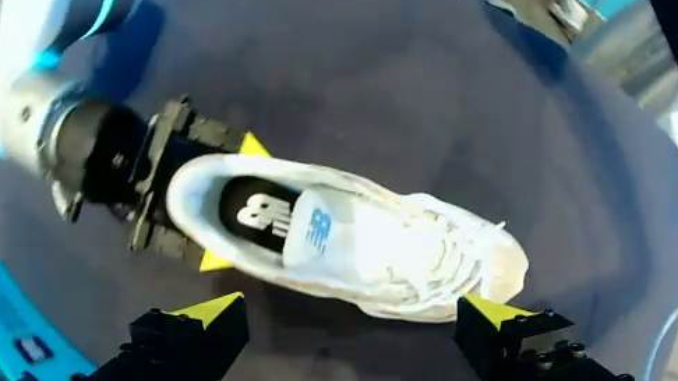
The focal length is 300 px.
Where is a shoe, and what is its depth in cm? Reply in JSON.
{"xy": [304, 228], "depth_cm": 17.4}
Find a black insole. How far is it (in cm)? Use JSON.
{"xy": [254, 204], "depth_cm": 23.3}
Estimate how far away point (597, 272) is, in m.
0.281
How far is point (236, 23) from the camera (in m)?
0.300
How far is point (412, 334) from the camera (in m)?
0.258
